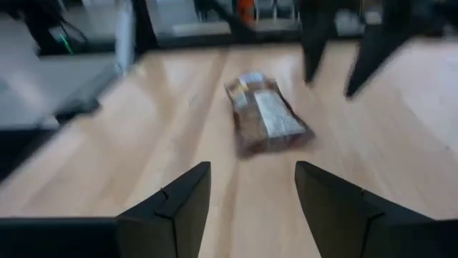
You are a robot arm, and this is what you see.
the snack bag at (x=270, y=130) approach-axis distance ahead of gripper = 0.122 metres
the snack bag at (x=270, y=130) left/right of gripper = right
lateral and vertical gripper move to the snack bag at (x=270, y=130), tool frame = right 0.030 metres, then down 0.026 metres
